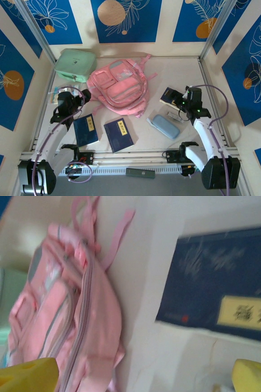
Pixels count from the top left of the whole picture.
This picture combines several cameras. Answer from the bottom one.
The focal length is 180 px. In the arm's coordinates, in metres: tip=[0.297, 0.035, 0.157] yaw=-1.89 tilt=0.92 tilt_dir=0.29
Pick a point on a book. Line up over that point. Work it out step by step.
Book: at (225, 285)
Where the gripper would land: (218, 357)
Error right in the picture ≈ 0.020 m
Error up in the picture ≈ 0.079 m
Picture right, in the arm's axes = (cos(yaw), sin(yaw)) = (cos(-1.89), sin(-1.89)) = (-0.314, -0.949)
Picture up, in the arm's axes = (-sin(yaw), cos(yaw)) = (0.949, -0.314)
Move = error right · picture right + error up · picture up = 0.020 · (-0.314, -0.949) + 0.079 · (0.949, -0.314) = (0.069, -0.044) m
New position = tip + move = (0.297, 0.035) + (0.069, -0.044) = (0.366, -0.009) m
Length of the move = √(0.069² + (-0.044)²) = 0.082 m
Lined up to begin with (within 0.02 m)? 0.082 ≥ 0.02, so no
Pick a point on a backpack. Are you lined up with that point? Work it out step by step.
Backpack: at (67, 317)
Where the gripper would land: (218, 357)
Error right in the picture ≈ -0.217 m
Error up in the picture ≈ 0.060 m
Picture right, in the arm's axes = (cos(yaw), sin(yaw)) = (cos(-1.89), sin(-1.89)) = (-0.314, -0.949)
Picture up, in the arm's axes = (-sin(yaw), cos(yaw)) = (0.949, -0.314)
Move = error right · picture right + error up · picture up = -0.217 · (-0.314, -0.949) + 0.060 · (0.949, -0.314) = (0.125, 0.187) m
New position = tip + move = (0.297, 0.035) + (0.125, 0.187) = (0.422, 0.222) m
Length of the move = √(0.125² + 0.187²) = 0.225 m
Lined up (within 0.02 m)? 0.225 ≥ 0.02, so no
